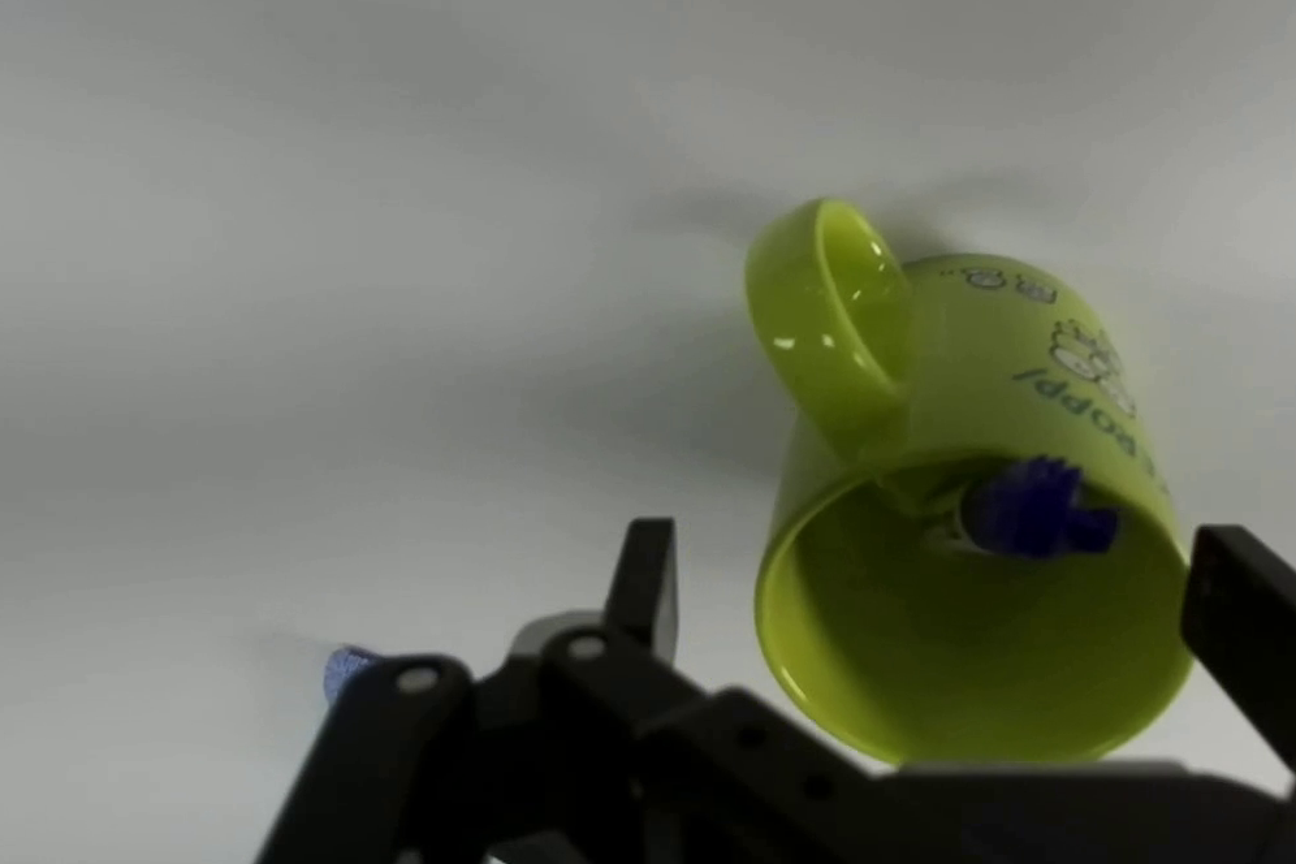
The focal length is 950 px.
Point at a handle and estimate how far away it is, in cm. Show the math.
Location: (806, 336)
Edges: (784, 218), (894, 423)
Size in the image = sqrt((894 - 784)**2 + (423 - 218)**2) = 233 px
True size ~ 4.8 cm
Distance from the camera = focal length * true size / size in the image = 950 * 4.8 / 233 = 19.6 cm
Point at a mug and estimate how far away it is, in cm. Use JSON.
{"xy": [960, 374], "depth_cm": 19.0}
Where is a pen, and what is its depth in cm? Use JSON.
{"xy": [1033, 506], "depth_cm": 15.0}
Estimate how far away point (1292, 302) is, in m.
0.245
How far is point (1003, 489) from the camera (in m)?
0.159
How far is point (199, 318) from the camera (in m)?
0.297
